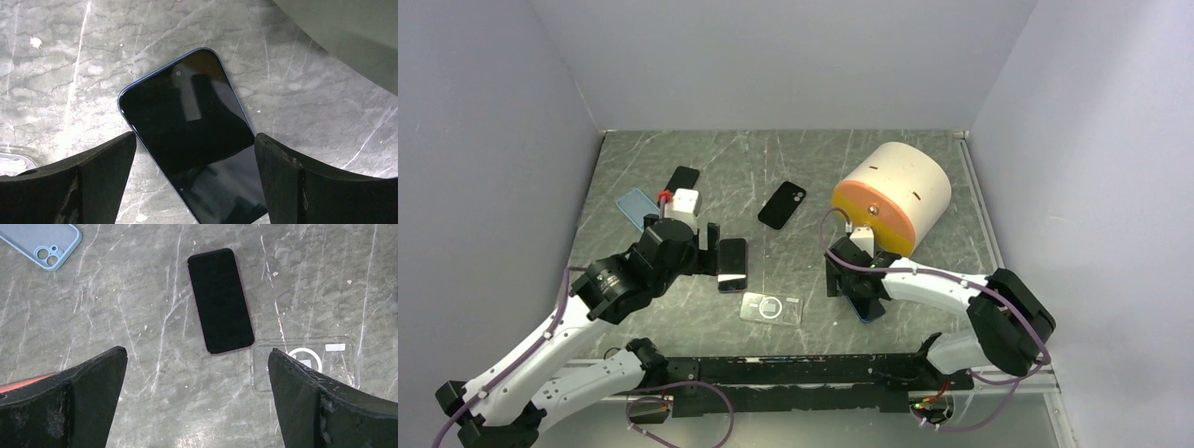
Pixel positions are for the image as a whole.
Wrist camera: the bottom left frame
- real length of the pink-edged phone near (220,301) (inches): 5.7
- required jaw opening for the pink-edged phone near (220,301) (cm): 6.9
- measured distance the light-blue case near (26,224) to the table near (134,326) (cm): 22.5
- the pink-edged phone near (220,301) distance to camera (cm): 36.7
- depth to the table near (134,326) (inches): 14.5
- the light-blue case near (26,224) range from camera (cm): 37.9
